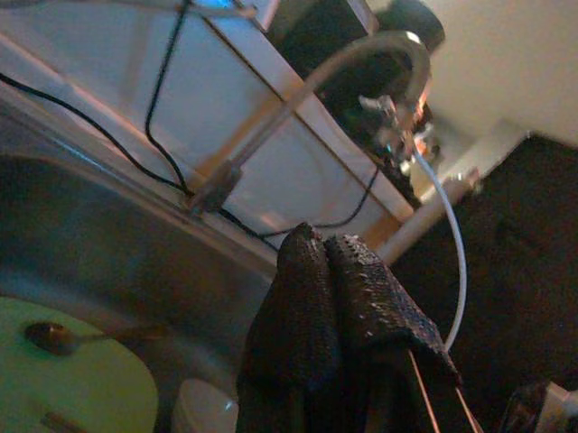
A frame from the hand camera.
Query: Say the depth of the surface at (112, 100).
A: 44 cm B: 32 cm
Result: A
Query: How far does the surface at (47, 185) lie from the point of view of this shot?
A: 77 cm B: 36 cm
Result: B
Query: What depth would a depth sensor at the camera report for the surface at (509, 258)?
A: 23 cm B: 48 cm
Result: B
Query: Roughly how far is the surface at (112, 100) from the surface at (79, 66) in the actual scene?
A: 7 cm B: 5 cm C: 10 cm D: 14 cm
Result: B
